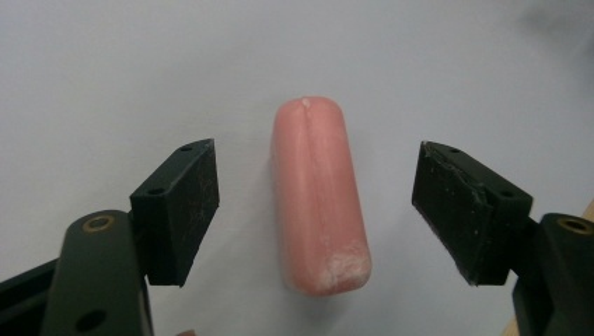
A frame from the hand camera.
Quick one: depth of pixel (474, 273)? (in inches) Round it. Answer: 3
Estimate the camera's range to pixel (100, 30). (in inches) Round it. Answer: 7
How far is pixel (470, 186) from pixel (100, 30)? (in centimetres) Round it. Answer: 22
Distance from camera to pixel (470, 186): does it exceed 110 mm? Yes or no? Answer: No
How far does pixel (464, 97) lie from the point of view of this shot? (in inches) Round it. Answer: 8
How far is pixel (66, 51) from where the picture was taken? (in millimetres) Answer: 178
